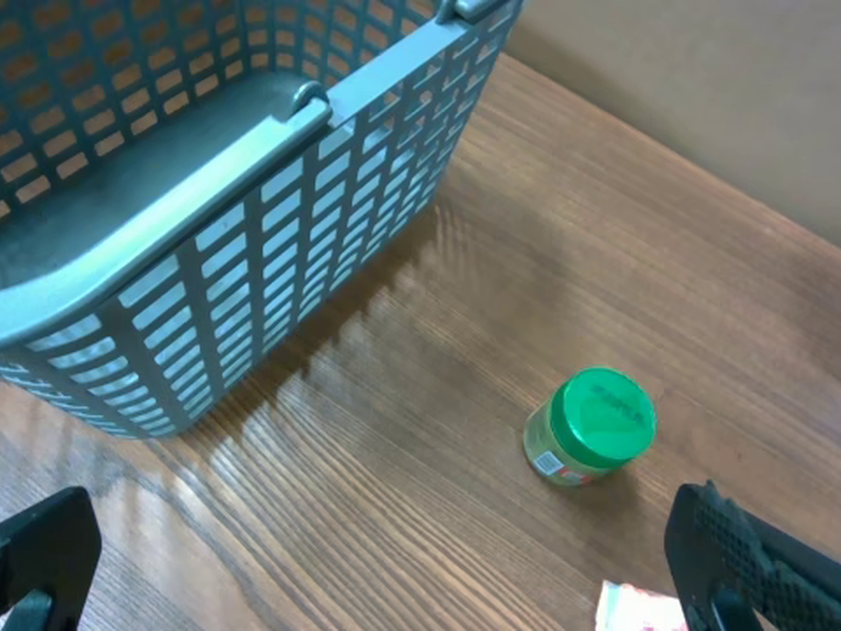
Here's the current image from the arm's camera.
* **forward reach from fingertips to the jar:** 23.4 centimetres.
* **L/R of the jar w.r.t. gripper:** Right.
